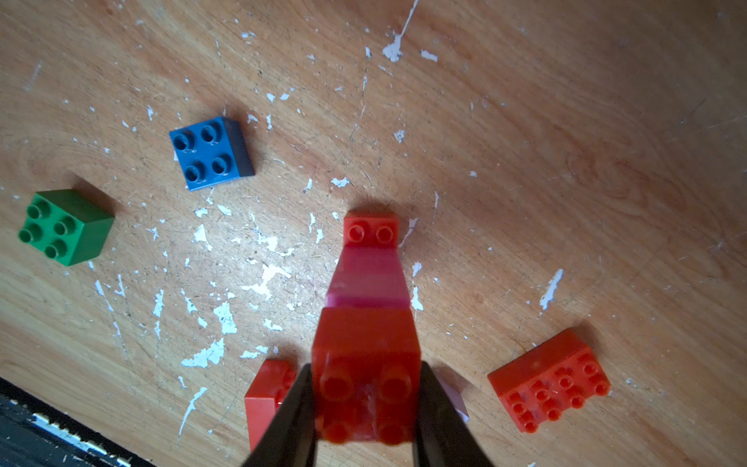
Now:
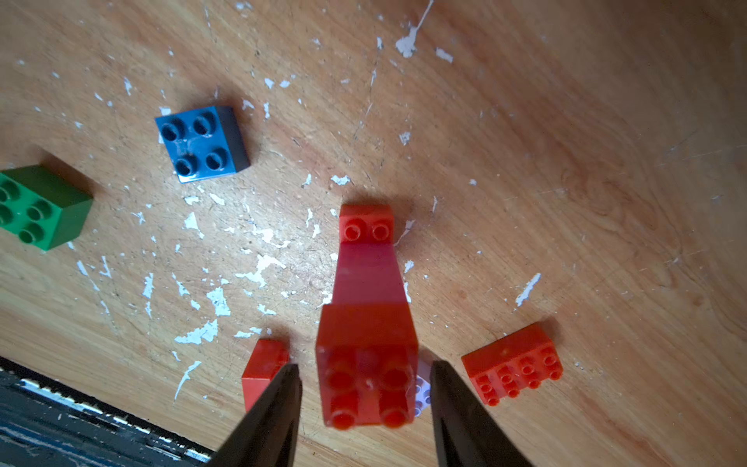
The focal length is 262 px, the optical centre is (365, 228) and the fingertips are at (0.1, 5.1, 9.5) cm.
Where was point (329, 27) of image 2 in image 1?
[322, 43]
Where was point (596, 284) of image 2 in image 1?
[630, 279]
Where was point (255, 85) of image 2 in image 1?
[258, 101]
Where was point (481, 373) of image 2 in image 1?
[510, 390]
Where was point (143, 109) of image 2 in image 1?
[162, 131]
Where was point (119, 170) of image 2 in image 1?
[138, 189]
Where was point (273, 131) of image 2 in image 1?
[275, 140]
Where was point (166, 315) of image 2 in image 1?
[174, 334]
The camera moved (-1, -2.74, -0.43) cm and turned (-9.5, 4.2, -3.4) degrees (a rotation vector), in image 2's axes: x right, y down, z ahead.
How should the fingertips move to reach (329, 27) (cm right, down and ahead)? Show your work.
In image 1: (322, 43)
Lens distortion: small
With the camera's turn undone = (322, 43) rotated by (9.5, -4.2, 3.4) degrees = (308, -39)
Disparity in y = -39 − 27 = -66 px
Pixels from centre = -39 − 228 = -267 px
Depth = (focal length × move down − pixels from centre × move ahead) ÷ disparity = (262 × (-2.74) − (-267) × (-0.43)) ÷ (-66) = (-717.88 − 114.81) ÷ (-66) = -832.69 ÷ (-66) = 12.6 cm
Right of the camera ≈ -1.7 cm
Down from the camera ≈ -9.0 cm
Offset = (right, down, depth) − fingertips = (-1.7, -9.0, 12.6) − (0.1, 5.1, 9.5) = (-1.8, -14.1, 3.1) cm
Would the fingertips close on that exact spot? no
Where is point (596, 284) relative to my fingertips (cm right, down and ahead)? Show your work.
In image 1: (630, 279)
Lens distortion: small
With the camera's turn undone = (630, 279) rotated by (9.5, -4.2, 3.4) degrees = (587, 247)
Disparity in y = 247 − 284 = -37 px
Pixels from centre = 247 − 228 = 19 px
Depth = (focal length × move down − pixels from centre × move ahead) ÷ disparity = (262 × (-2.74) − 19 × (-0.43)) ÷ (-37) = (-717.88 − (-8.17)) ÷ (-37) = -709.71 ÷ (-37) = 19.2 cm
Right of the camera ≈ 17.0 cm
Down from the camera ≈ 3.9 cm
Offset = (right, down, depth) − fingertips = (17.0, 3.9, 19.2) − (0.1, 5.1, 9.5) = (16.9, -1.2, 9.7) cm
Would the fingertips close on that exact spot? no
